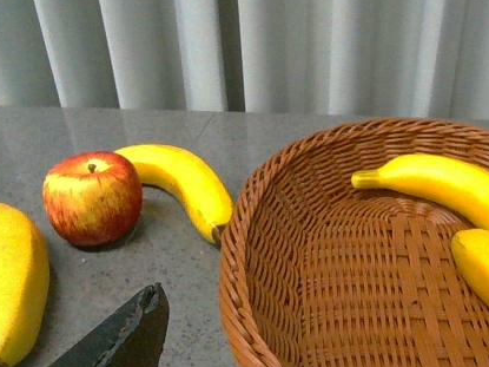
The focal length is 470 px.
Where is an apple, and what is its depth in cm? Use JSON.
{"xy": [90, 189], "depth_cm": 34.4}
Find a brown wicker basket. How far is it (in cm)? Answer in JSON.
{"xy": [359, 336], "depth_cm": 28.3}
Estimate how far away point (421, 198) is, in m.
0.41
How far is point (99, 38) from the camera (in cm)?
63.4
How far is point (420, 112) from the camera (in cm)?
64.9
